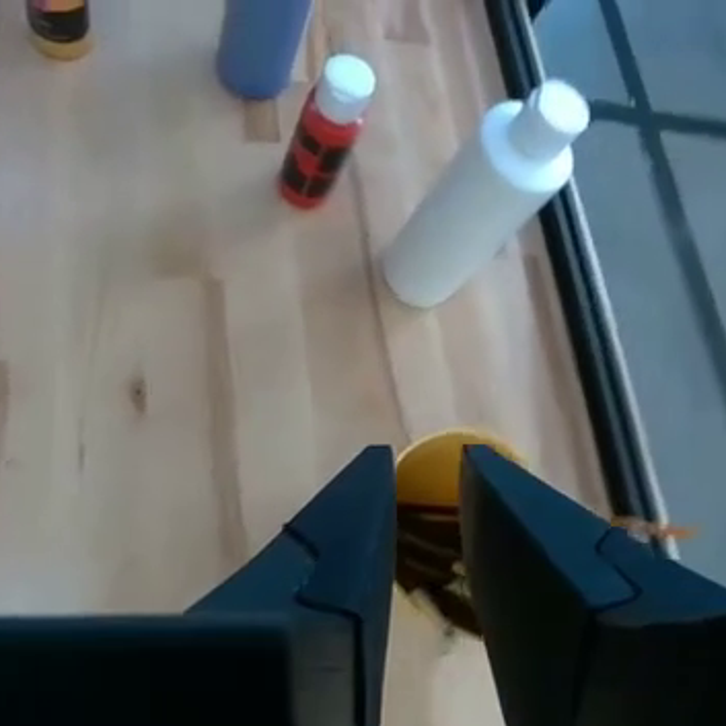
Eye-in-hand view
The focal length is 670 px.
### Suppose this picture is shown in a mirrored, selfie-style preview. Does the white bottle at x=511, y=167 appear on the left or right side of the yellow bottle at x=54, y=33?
left

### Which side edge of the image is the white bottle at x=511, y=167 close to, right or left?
right

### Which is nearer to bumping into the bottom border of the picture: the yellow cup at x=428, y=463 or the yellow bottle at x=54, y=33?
the yellow cup

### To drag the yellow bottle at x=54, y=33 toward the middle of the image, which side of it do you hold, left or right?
right

